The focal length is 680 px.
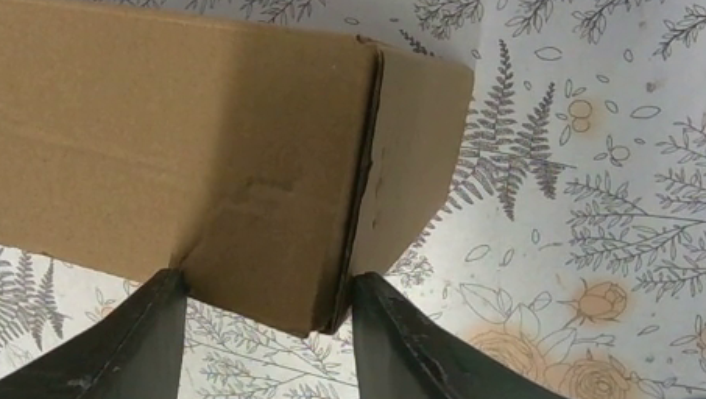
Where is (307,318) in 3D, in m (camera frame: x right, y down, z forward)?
(-0.010, 0.024, 0.136)

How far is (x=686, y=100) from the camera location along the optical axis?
285 mm

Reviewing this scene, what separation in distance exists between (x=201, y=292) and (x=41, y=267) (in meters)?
0.29

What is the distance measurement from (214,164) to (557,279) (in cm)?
21.3

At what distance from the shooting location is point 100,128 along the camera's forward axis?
0.468ft

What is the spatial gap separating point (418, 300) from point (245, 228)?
202mm

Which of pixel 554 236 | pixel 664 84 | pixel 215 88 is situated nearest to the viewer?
pixel 215 88

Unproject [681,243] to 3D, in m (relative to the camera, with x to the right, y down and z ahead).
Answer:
(0.134, 0.018, 0.295)

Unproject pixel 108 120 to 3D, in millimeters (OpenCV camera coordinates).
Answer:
(-54, -17, 142)

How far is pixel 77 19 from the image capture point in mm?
142

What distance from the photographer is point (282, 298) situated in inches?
5.36

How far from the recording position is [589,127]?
0.30m

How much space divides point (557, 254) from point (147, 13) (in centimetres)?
22.3

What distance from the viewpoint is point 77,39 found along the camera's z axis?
0.14m

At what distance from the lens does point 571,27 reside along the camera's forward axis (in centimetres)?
29.1

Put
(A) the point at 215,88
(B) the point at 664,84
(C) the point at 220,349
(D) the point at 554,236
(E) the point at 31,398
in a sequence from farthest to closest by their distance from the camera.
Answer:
1. (C) the point at 220,349
2. (D) the point at 554,236
3. (B) the point at 664,84
4. (A) the point at 215,88
5. (E) the point at 31,398

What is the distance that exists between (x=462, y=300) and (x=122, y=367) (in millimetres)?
250

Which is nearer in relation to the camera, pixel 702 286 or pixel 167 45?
pixel 167 45

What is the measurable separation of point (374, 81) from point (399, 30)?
0.18 metres

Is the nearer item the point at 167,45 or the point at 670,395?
the point at 167,45

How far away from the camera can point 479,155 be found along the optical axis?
1.015 ft

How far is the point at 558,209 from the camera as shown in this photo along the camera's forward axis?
0.30m

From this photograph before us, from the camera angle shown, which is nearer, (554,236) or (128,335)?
(128,335)
